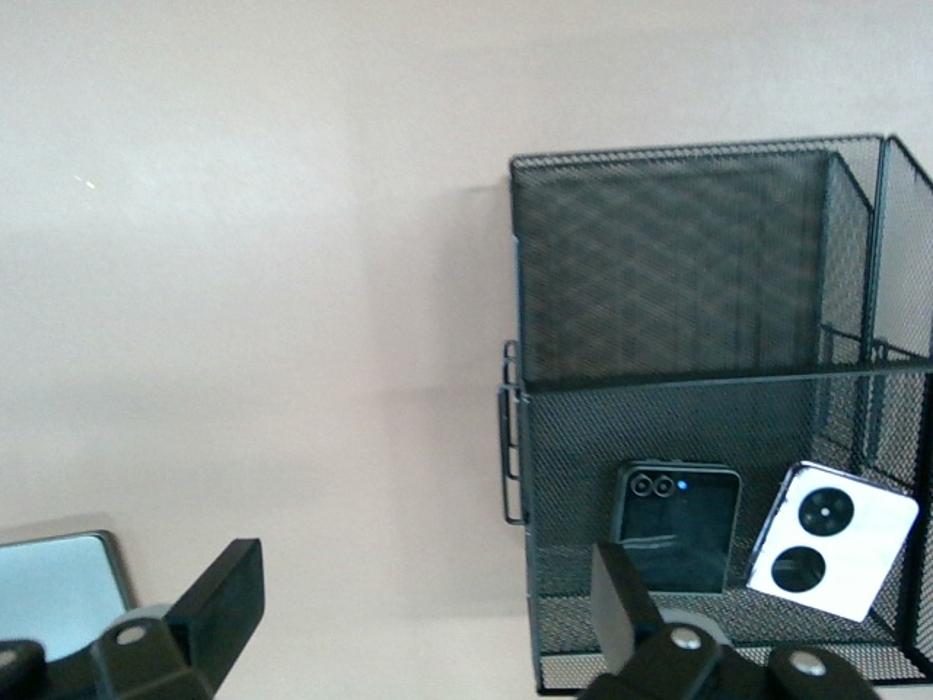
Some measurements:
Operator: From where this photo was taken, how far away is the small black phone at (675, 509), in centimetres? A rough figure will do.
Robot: Approx. 37 centimetres.
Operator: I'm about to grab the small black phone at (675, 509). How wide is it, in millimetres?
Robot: Approx. 76 millimetres.
